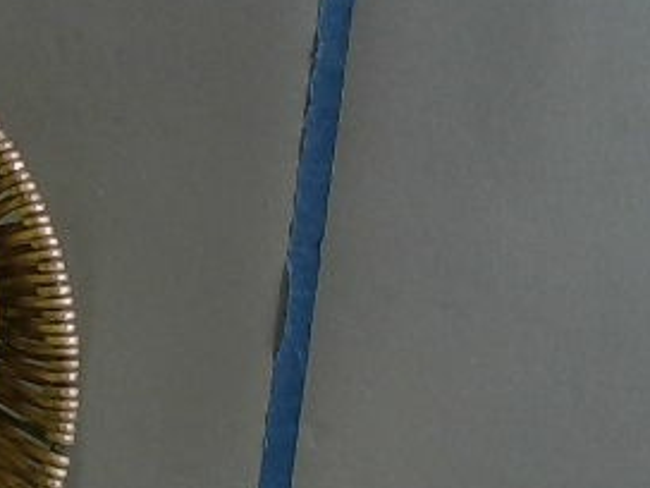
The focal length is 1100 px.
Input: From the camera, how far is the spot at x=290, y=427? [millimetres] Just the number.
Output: 348
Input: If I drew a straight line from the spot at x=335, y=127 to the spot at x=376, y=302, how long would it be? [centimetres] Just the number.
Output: 5.5
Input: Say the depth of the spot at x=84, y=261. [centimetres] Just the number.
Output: 33.6
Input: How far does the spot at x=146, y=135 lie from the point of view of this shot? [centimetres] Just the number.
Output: 33.5
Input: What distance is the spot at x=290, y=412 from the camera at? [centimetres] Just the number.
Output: 34.8
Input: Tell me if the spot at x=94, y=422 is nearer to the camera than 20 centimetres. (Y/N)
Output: N
